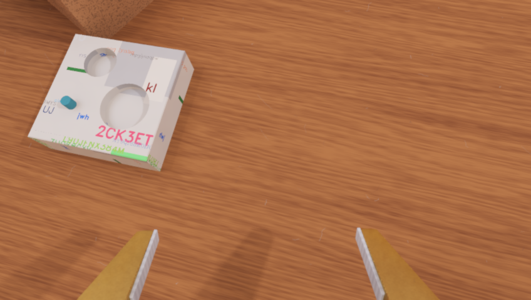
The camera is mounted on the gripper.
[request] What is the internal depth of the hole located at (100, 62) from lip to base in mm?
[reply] 8 mm
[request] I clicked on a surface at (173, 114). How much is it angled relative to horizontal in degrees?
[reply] 90 deg
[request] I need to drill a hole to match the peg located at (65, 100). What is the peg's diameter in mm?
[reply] 6 mm
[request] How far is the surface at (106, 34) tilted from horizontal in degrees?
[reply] 90 deg
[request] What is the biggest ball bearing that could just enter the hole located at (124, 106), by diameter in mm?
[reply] 29 mm
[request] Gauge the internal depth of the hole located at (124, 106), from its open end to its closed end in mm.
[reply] 6 mm
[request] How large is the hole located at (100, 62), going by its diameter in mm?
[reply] 20 mm
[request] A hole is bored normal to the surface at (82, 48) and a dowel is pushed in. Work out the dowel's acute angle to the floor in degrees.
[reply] 90 deg
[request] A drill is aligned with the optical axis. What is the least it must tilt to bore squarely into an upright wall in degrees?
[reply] 70 deg
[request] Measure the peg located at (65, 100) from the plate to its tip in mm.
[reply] 6 mm
